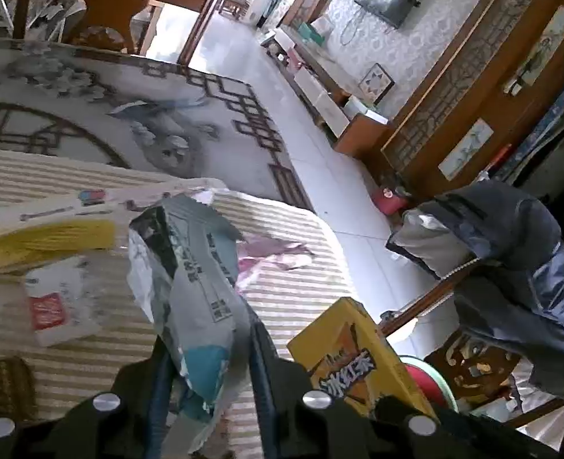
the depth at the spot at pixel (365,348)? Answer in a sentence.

It's roughly 0.207 m from the lens.

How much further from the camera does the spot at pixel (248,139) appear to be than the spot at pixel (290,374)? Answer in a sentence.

My estimate is 0.465 m.

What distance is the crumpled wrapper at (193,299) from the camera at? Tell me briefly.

Depth: 0.102 m.

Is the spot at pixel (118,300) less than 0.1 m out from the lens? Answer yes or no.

no

